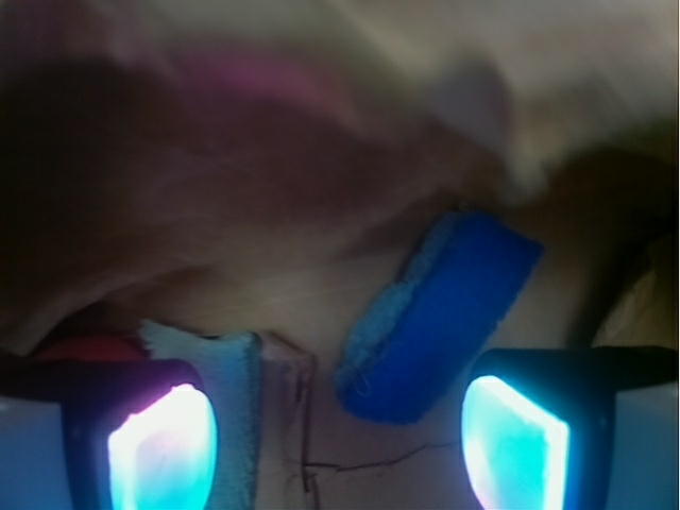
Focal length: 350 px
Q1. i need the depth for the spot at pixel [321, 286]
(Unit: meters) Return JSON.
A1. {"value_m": 0.105}

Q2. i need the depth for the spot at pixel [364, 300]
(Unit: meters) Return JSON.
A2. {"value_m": 0.106}

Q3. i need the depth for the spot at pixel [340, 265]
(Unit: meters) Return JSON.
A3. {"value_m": 0.105}

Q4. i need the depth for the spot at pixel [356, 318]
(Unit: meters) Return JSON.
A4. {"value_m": 0.106}

